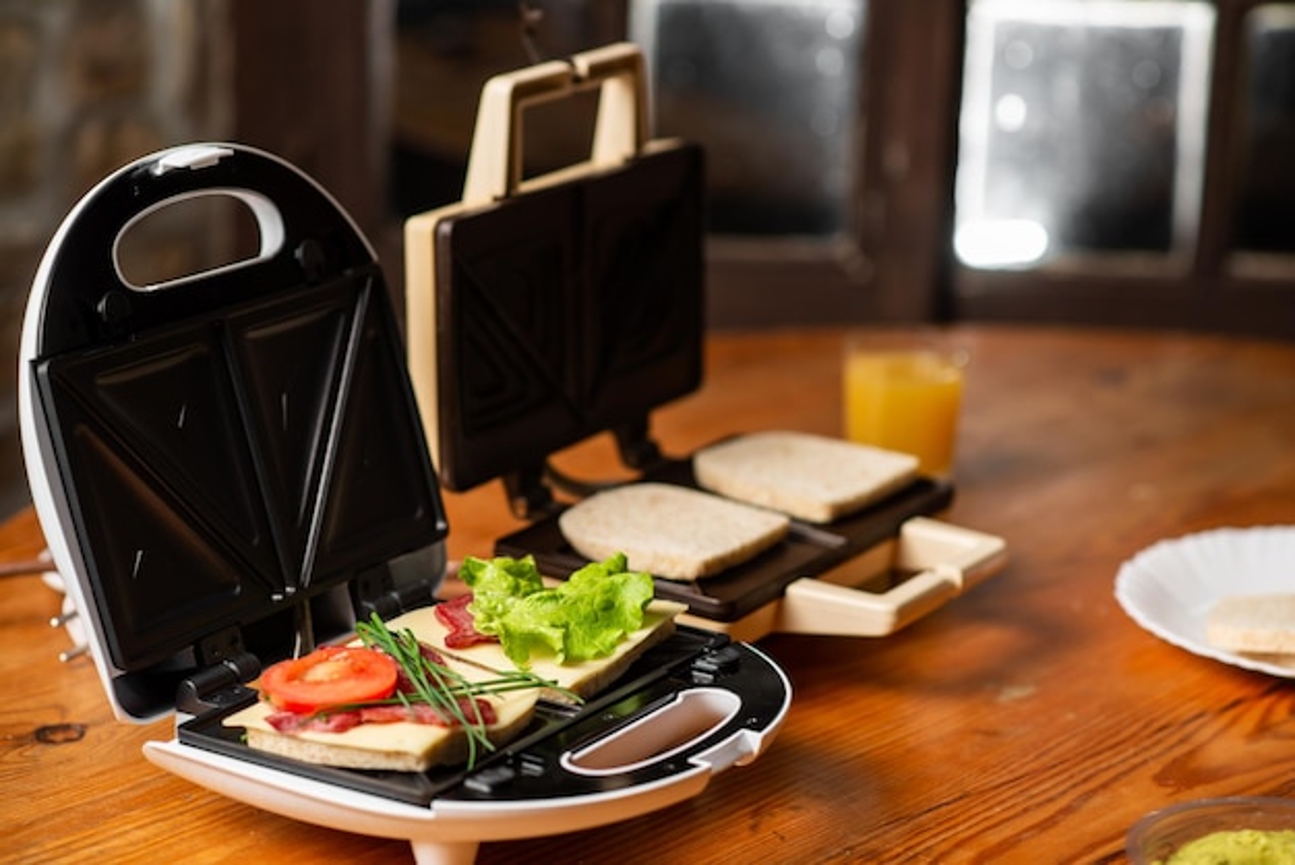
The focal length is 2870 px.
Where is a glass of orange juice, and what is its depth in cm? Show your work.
Location: (905, 396)
Endpoints: (865, 334), (952, 470)
Size in the image = sqrt((952 - 865)^2 + (470 - 334)^2) = 161 px
Real size: about 10.1 cm
Depth = focal length * real size / size in the image = 2870 * 10.1 / 161 = 180.0 cm
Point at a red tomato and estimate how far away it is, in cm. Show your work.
Location: (329, 679)
Endpoints: (261, 688), (398, 669)
Size in the image = sqrt((398 - 261)^2 + (688 - 669)^2) = 138 px
Real size: about 5.9 cm
Depth = focal length * real size / size in the image = 2870 * 5.9 / 138 = 122.7 cm
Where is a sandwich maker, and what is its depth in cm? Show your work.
Location: (621, 350)
Endpoints: (468, 164), (865, 632)
Size in the image = sqrt((865 - 468)^2 + (632 - 164)^2) = 614 px
Real size: about 33.1 cm
Depth = focal length * real size / size in the image = 2870 * 33.1 / 614 = 154.7 cm
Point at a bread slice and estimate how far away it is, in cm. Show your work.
Location: (389, 737)
Endpoints: (228, 725), (530, 717)
Size in the image = sqrt((530 - 228)^2 + (725 - 717)^2) = 302 px
Real size: about 12.7 cm
Depth = focal length * real size / size in the image = 2870 * 12.7 / 302 = 120.7 cm
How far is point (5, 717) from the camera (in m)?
1.39
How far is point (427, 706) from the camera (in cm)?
122.9
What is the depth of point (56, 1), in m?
2.28
